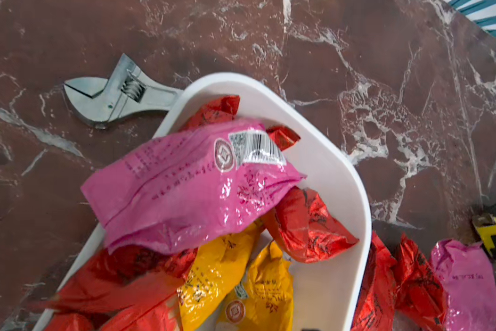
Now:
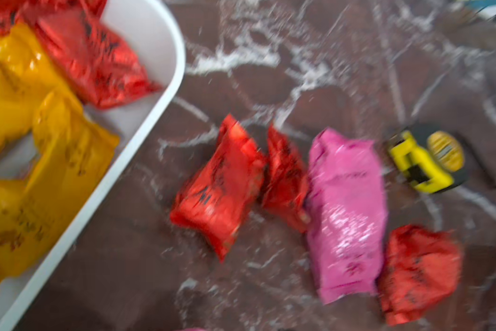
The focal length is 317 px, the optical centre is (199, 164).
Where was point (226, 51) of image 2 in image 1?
[349, 150]
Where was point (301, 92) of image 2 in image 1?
[407, 180]
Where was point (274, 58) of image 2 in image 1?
[385, 149]
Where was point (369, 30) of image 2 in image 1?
[451, 104]
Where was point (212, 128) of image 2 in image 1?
hidden
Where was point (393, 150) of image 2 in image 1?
[480, 230]
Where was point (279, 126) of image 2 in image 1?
[393, 220]
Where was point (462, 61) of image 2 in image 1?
out of view
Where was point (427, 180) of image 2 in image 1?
out of view
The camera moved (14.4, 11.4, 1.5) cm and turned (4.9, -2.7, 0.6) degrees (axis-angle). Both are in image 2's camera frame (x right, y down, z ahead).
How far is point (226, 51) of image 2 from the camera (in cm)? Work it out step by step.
Same point in image 1: (349, 150)
Lens distortion: small, but non-square pixels can throw off triangulation
Depth by eye ≈ 30.6 cm
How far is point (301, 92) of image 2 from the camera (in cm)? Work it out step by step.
Same point in image 1: (407, 180)
Lens distortion: small
With the camera's turn undone = (407, 180) rotated by (-4.9, 2.7, -0.6) degrees = (431, 206)
Shift in x = 431 − 301 = 130 px
Pixels from centre = 431 − 199 = 232 px
Depth = (focal length × move right − pixels from centre × move ahead) ÷ shift = (317 × 14.4 − 232 × 1.5) ÷ 130 = (4564.8 − 348) ÷ 130 = 4216.8 ÷ 130 = 32.4 cm
